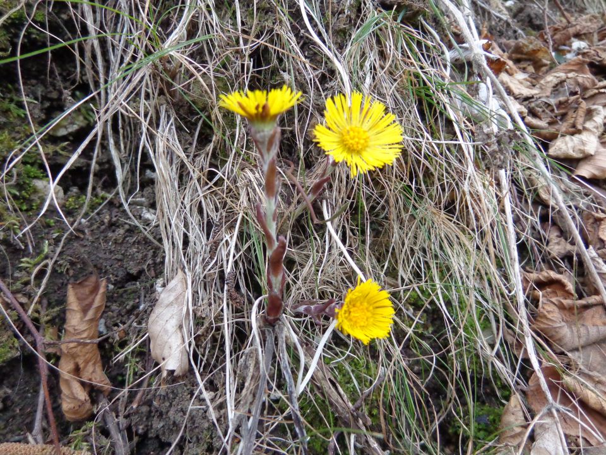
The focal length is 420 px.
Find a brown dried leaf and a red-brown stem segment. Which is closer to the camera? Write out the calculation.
Brown dried leaf: pixel (81, 352), depth ~ 15.4 cm
Red-brown stem segment: pixel (269, 219), depth ~ 13.1 cm
Depths: 13.1 < 15.4
Closer: red-brown stem segment
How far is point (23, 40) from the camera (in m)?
0.175
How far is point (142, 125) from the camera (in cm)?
18.0
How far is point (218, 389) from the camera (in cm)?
15.3
